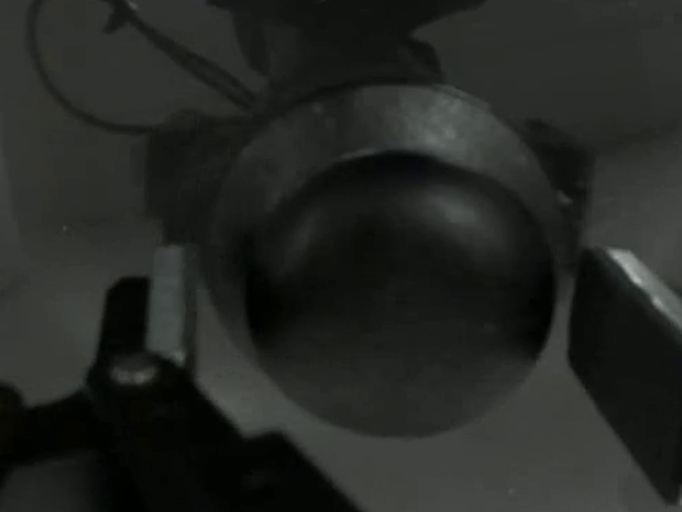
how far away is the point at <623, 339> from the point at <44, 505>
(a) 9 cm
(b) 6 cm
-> (a)
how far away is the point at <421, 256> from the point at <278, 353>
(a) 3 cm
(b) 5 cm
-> (a)
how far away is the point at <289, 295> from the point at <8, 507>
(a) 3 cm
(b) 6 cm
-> (b)
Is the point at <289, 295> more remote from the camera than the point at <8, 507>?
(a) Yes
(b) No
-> (a)
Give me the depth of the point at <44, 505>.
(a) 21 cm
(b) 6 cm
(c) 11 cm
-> (c)
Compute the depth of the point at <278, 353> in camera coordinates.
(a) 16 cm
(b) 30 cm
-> (a)
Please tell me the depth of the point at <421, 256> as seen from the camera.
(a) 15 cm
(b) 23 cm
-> (a)
